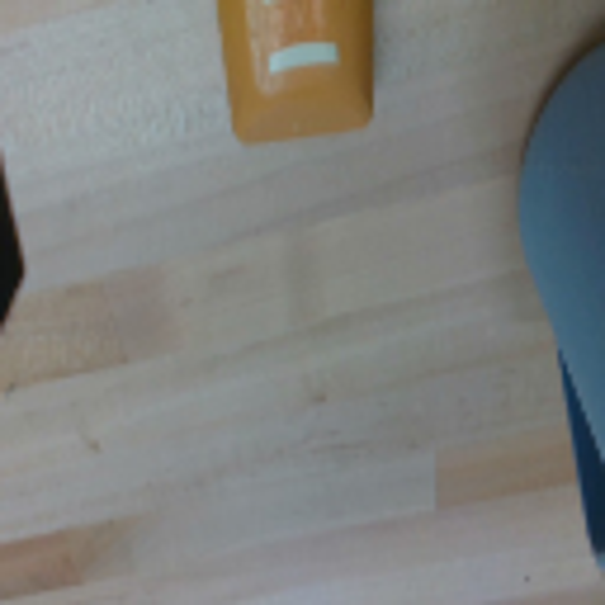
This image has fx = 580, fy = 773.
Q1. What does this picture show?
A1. A close view of a pale wooden surface with part of an orange object with a white mark at the top, a rounded grey-blue object at the right, and something black at the left edge.

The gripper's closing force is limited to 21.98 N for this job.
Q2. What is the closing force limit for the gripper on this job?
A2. The closing force limit is 21.98 N.

Q3. For the spot at (x=569, y=290) and the spot at (x=385, y=489), whose distance to the camera is larger?
A3. spot at (x=385, y=489)

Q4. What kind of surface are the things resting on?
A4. They are on a light-coloured wooden surface.

Q5. Is the distance from the camera to the spot at (x=328, y=541) smaller than the distance from the camera to the spot at (x=517, y=224)? Return a boolean.
A5. false

Q6. the depth at the spot at (x=389, y=224)? Give it in metres. Roughly is fine. Leave out the unit.
A6. 0.22

Q7. Can you tell me whether the spot at (x=356, y=583) or the point near (x=300, y=68) is closer to the camera?
A7. point near (x=300, y=68)

